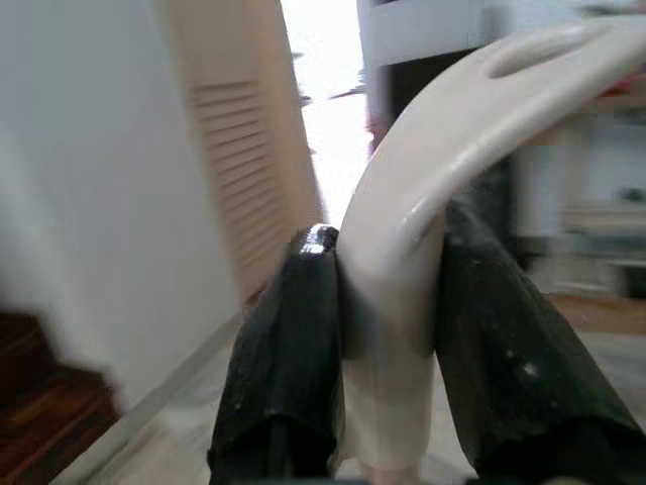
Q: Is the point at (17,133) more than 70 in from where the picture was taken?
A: No
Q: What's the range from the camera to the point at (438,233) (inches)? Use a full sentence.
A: From where the picture was taken, the point at (438,233) is about 3 in away.
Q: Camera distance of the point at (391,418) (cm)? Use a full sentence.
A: The range from the camera to the point at (391,418) is 9 cm.
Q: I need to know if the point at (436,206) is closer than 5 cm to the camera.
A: No
